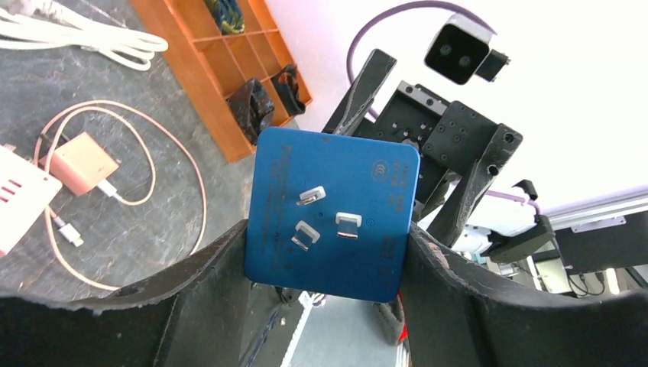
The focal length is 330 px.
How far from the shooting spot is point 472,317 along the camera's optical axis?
0.069m

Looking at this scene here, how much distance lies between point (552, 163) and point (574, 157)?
43mm

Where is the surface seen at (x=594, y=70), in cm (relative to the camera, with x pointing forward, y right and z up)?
(64.1, 52.0, 22.3)

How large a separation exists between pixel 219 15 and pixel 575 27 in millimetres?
648

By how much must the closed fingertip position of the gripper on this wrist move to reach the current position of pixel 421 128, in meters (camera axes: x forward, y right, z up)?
(0.133, 0.081, 0.067)

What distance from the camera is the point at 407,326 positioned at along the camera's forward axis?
0.124 meters

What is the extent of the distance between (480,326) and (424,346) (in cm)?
4.4

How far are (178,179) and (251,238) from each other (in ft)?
1.087

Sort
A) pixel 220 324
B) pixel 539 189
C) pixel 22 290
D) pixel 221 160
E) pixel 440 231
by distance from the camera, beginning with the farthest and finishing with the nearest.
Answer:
1. pixel 539 189
2. pixel 221 160
3. pixel 22 290
4. pixel 440 231
5. pixel 220 324

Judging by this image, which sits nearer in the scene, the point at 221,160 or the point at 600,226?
the point at 221,160

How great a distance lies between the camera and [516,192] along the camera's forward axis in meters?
0.480

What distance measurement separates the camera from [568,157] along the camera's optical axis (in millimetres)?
721

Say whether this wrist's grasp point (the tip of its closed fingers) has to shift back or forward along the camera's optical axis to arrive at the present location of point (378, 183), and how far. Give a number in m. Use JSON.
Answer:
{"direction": "back", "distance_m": 0.030}

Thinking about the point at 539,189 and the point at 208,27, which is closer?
the point at 208,27

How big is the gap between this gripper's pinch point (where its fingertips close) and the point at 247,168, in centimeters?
42.5

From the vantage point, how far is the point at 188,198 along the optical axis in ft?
1.367

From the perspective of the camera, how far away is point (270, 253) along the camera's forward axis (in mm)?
123

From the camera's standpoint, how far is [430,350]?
3.78 inches

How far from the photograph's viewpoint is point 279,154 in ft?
0.398

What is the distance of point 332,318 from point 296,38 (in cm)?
60.2

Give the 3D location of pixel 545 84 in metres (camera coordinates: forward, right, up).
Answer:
(0.670, 0.442, 0.205)

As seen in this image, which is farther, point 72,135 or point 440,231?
point 72,135

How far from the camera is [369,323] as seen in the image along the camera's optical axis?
31.05 inches

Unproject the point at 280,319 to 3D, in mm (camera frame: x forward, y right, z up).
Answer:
(499, -73, -205)

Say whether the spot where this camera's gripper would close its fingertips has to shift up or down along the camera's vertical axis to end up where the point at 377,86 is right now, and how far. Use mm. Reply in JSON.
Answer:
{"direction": "up", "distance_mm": 93}

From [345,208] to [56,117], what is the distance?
1.064 ft

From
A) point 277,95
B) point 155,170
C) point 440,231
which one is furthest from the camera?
point 277,95
